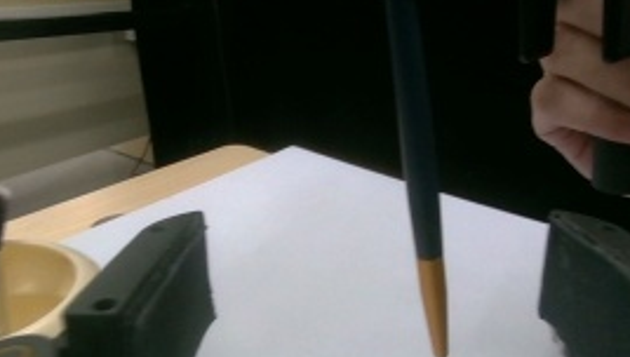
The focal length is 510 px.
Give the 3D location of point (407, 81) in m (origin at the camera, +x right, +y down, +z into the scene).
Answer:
(0.021, -0.022, 0.114)

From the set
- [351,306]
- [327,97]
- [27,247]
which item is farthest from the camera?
[327,97]

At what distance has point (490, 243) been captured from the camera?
460 mm

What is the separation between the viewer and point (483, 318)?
358mm

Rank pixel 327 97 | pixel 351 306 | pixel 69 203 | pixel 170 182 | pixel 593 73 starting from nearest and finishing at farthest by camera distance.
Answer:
pixel 593 73 < pixel 351 306 < pixel 69 203 < pixel 170 182 < pixel 327 97

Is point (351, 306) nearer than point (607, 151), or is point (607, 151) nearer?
point (607, 151)

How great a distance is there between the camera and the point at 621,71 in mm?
161

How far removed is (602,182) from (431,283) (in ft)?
0.328

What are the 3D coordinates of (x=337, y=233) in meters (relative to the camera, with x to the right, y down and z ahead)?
(0.020, 0.051, 0.461)

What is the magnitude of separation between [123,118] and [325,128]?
30.93 inches

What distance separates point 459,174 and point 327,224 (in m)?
0.817

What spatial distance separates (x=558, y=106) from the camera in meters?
0.183

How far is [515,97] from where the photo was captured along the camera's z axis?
108.9 centimetres

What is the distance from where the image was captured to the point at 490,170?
3.831ft

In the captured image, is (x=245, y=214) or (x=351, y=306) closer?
(x=351, y=306)

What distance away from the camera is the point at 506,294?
387 mm

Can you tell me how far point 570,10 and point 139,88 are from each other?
180.3 cm

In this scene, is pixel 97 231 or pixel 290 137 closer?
pixel 97 231

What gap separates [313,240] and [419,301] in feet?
0.375

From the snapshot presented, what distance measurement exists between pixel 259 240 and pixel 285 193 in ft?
0.321

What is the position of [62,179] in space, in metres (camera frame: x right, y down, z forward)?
(-0.912, 0.006, 1.859)

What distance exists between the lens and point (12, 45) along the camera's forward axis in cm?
142.9

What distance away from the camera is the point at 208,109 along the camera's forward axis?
1.535 m
